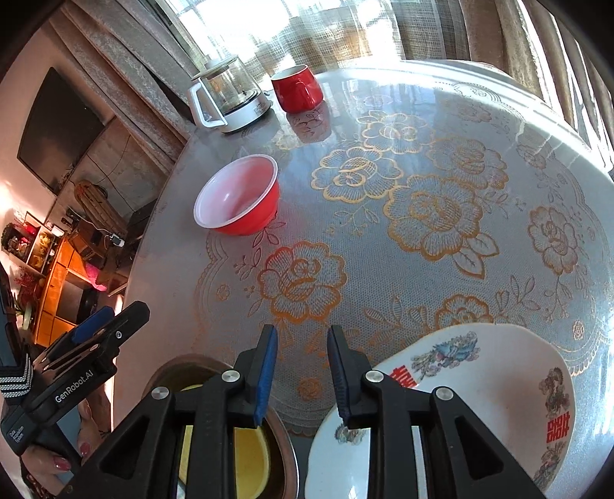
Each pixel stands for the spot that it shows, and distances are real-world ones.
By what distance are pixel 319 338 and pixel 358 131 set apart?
0.966 feet

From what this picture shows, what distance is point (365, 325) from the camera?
0.19m

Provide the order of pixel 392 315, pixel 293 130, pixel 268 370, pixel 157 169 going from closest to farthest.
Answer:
pixel 268 370
pixel 392 315
pixel 293 130
pixel 157 169

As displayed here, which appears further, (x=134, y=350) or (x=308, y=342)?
(x=134, y=350)

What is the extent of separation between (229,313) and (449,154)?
1.081ft

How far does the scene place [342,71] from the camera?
17.84 inches

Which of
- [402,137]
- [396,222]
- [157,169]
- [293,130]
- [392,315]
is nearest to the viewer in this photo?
[392,315]

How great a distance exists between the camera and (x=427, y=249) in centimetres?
19.6

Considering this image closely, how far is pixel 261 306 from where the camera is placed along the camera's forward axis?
0.757ft

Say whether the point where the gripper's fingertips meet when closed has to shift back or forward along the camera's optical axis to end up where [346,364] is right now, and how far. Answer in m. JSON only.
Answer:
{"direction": "back", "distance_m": 0.043}

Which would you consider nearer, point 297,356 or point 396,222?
point 297,356

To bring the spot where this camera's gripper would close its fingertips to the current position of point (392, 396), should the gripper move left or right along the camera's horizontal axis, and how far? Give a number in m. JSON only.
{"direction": "right", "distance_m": 0.029}

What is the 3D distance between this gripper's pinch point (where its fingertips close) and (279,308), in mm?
97

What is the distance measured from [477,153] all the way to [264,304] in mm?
327

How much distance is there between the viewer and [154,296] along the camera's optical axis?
0.987ft

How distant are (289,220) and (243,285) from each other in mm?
89

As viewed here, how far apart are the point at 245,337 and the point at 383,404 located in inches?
7.15

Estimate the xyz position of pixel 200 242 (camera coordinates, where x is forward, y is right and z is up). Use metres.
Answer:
(0.310, -0.145, 0.034)

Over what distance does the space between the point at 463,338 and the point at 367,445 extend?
0.293 ft

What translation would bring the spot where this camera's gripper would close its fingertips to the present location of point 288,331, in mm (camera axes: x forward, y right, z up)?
(81, -14, -22)

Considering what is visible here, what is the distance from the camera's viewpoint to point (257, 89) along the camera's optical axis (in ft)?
1.36

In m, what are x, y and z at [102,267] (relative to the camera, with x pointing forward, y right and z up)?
(1.355, -1.572, -0.009)

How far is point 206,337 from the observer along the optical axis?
237 mm

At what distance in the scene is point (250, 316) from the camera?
23.0 centimetres

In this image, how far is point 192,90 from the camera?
317mm

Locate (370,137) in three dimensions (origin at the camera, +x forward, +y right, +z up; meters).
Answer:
(0.290, 0.097, 0.185)

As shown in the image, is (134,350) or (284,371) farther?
(134,350)
